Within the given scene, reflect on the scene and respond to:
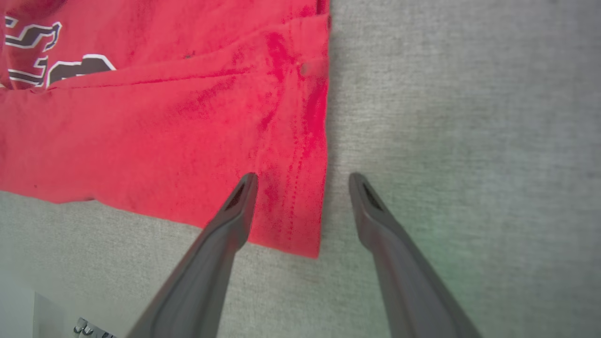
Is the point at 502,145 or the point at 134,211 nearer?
the point at 502,145

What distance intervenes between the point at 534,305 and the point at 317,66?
5.30 inches

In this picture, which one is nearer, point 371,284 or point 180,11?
point 371,284

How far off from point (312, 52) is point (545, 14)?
3.80 inches

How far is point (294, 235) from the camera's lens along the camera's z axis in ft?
0.373

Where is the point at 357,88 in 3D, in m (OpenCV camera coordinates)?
(0.026, -0.036, 0.106)

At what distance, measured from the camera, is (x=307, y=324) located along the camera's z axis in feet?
0.383

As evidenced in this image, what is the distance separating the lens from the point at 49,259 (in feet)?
0.612

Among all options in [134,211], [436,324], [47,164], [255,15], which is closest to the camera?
[436,324]

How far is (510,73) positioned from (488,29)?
2.0 cm

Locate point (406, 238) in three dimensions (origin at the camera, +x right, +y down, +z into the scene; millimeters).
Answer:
(34, 23, 73)

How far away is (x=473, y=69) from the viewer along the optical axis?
9.3 cm

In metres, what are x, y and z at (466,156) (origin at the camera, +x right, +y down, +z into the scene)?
(0.069, -0.004, 0.094)

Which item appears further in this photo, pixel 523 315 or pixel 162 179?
pixel 162 179

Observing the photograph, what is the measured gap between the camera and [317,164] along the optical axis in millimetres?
109

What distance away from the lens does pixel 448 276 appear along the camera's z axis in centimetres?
9.7

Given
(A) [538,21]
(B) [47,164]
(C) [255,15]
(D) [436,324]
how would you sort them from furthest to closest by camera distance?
1. (B) [47,164]
2. (C) [255,15]
3. (A) [538,21]
4. (D) [436,324]

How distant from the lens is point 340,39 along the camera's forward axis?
109 millimetres

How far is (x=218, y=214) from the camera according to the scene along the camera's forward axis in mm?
82

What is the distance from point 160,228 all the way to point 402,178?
143mm

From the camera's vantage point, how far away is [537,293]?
87 millimetres

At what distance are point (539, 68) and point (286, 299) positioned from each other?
0.153 metres

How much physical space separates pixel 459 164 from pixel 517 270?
48 mm
